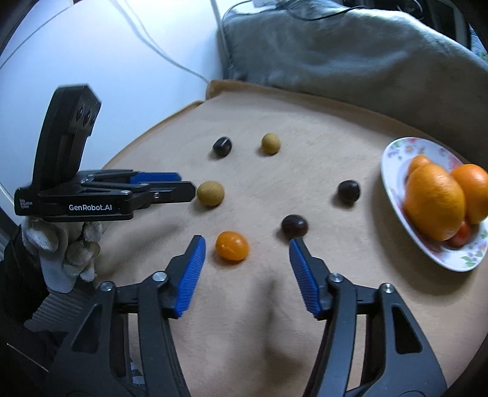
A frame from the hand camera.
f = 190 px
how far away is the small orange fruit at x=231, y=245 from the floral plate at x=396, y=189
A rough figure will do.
It's about 17 centimeters.
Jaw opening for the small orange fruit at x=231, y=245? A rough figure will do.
I'd put it at 3 centimeters.
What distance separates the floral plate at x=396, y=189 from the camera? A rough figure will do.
I'd say 14 centimeters.
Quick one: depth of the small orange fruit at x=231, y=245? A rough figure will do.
I'd estimate 14 centimeters.
